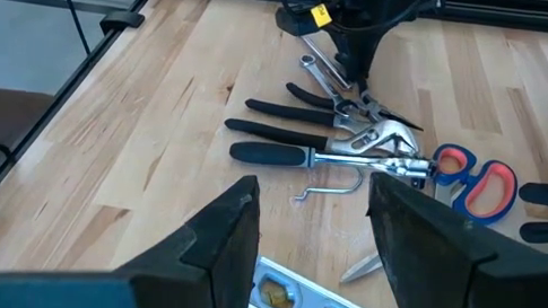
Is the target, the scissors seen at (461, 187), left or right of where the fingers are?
right
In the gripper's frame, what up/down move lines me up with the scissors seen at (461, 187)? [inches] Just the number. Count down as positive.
4.6
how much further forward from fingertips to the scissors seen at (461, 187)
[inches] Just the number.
8.2
